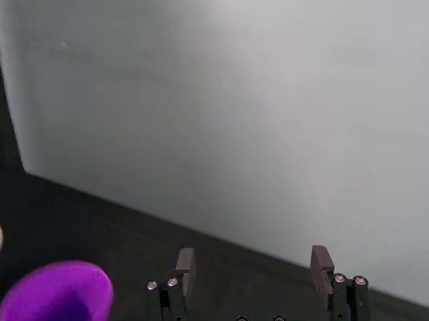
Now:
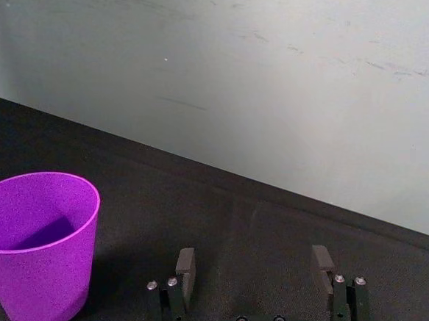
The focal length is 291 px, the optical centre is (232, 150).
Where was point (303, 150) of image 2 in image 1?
[304, 210]
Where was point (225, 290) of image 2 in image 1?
out of view
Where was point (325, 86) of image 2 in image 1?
[320, 151]
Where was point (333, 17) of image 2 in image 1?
[322, 92]
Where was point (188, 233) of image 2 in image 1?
[191, 309]
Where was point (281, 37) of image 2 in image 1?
[277, 109]
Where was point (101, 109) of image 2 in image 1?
[115, 173]
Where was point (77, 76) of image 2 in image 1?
[94, 143]
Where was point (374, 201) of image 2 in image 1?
[378, 259]
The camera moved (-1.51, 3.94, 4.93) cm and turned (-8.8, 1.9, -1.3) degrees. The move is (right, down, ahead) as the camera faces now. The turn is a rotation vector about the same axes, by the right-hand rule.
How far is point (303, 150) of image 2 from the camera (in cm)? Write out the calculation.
Same point in image 1: (304, 210)
Lens distortion: small
Without the rotation = (304, 210) rotated by (8.8, -1.9, 1.3) degrees = (292, 166)
Shift in y = 166 - 150 = 16 px
Pixels from centre = 166 - 150 = 16 px
Depth = (focal length * move down - pixels from centre * move ahead) / shift = (291 * 3.94 - 16 * 4.93) / 16 = (1146.54 - 78.88) / 16 = 1067.66 / 16 = 66.7 cm
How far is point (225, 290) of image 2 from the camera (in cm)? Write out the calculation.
Same point in image 1: out of view, so can't triangulate
Depth by eye ~ 23.8 cm
